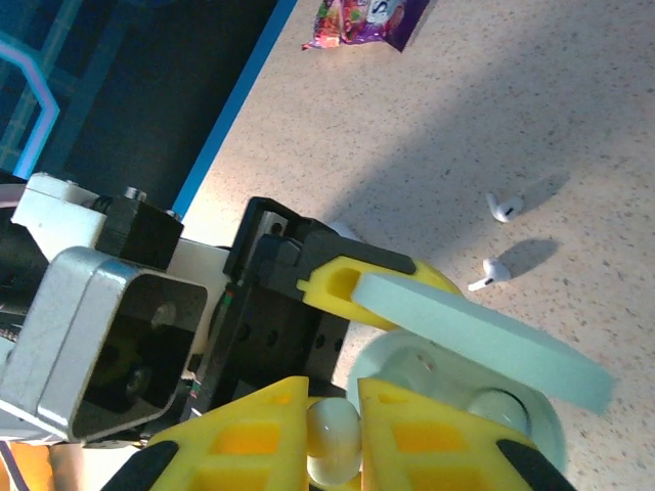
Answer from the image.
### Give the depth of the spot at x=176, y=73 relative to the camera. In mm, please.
620 mm.

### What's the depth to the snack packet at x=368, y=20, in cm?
44 cm.

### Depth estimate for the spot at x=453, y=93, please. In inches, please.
15 in.

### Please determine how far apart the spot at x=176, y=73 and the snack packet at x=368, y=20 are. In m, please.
0.34 m.

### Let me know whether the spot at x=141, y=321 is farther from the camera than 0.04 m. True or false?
True.

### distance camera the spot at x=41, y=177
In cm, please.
12 cm.

